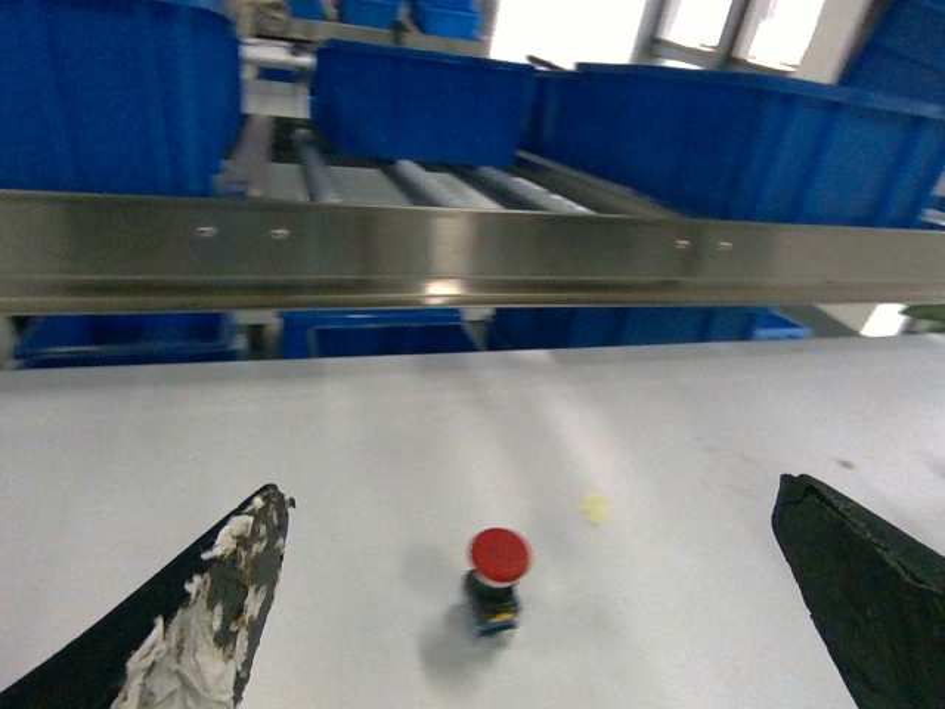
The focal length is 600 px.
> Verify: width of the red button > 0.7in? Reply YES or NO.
YES
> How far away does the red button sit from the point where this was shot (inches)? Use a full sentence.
The camera is separated from the red button by 14.1in.
